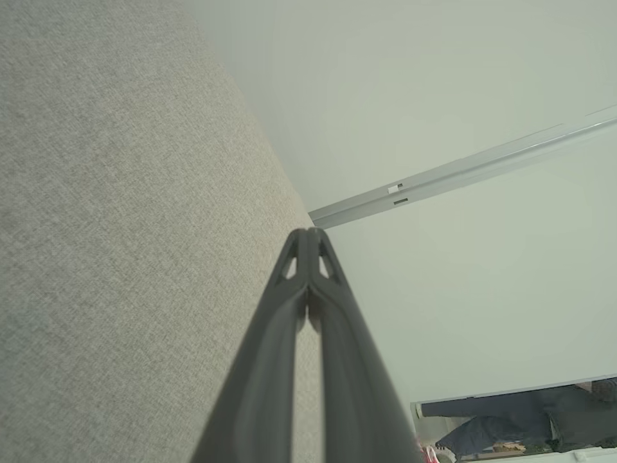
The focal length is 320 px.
- farther of the point at (421,128) and the point at (107,426): point at (421,128)
- closer one (the point at (2,278), the point at (523,195)): point at (2,278)
- front-most of the point at (412,262), the point at (498,36): point at (498,36)
- estimated 3D distance, the point at (421,128) to the point at (498,36) (m): 0.203
- the point at (557,199) depth from viewpoint (m): 0.717
